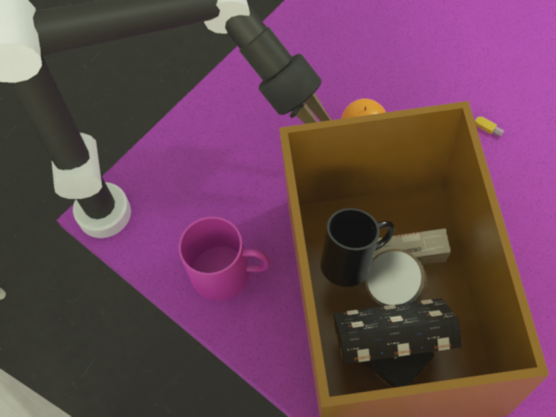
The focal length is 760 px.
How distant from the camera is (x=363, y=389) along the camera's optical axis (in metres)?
1.080

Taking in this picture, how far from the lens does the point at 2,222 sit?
2280mm

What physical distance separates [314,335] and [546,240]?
470 mm

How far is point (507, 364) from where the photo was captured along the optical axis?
0.988 m

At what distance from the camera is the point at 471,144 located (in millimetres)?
1008

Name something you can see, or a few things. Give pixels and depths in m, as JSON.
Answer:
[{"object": "mug", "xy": [352, 235], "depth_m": 1.080}, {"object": "can", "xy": [396, 278], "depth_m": 1.069}, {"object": "plug", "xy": [488, 126], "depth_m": 1.253}]

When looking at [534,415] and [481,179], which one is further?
[534,415]

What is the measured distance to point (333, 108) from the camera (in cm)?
130.2

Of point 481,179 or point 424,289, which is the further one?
point 424,289

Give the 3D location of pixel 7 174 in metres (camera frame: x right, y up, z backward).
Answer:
(-0.839, 0.107, -2.357)

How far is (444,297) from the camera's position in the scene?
1134mm

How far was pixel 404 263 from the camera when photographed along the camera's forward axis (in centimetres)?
107.1

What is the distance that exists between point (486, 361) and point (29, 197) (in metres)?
1.640

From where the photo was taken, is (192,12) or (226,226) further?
(226,226)

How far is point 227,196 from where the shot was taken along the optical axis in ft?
4.062

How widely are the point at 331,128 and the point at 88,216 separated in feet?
1.397

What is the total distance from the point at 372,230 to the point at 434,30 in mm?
501

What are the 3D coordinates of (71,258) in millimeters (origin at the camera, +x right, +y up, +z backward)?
(-603, -147, -2212)
